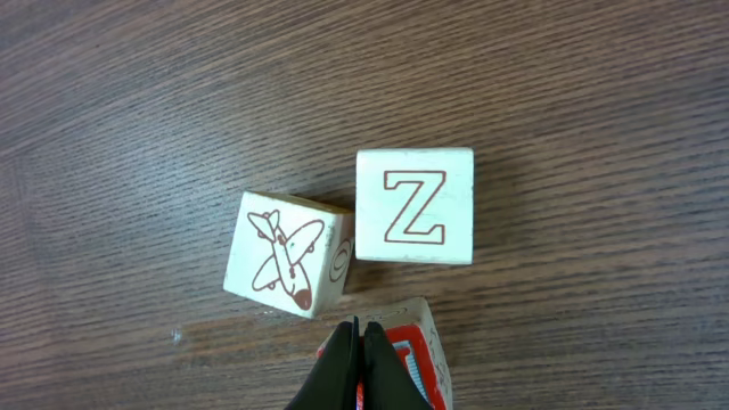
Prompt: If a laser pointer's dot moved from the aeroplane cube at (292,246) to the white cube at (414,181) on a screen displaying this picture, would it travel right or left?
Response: right

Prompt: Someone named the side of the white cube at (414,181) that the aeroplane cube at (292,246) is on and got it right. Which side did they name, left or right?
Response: left

